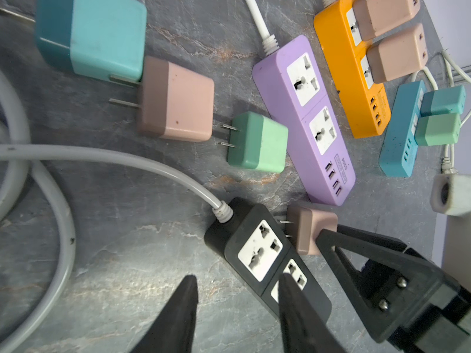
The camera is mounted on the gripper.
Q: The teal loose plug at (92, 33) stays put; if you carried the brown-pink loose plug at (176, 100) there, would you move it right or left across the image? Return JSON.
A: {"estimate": "left"}
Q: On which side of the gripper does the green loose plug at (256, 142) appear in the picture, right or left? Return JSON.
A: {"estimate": "right"}
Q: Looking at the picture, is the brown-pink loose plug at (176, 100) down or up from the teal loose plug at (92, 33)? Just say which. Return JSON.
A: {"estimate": "down"}
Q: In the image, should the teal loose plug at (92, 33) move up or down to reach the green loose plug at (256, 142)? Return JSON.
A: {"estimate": "down"}
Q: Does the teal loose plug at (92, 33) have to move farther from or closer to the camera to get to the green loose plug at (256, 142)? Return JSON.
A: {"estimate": "farther"}
